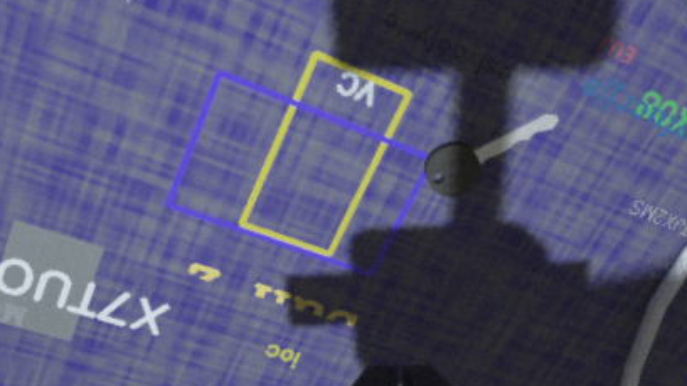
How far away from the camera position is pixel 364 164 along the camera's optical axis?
22.4cm

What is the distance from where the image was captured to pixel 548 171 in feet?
0.75

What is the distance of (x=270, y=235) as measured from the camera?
0.23 m

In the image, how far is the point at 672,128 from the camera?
0.22 meters

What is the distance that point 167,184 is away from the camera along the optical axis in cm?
22.3

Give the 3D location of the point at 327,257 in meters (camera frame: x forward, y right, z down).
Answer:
(0.239, -0.006, 0.023)

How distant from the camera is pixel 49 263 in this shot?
0.765 ft

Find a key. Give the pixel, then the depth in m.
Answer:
(470, 160), 0.221 m

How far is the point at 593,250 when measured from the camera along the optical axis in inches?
9.64

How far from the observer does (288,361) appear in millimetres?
258
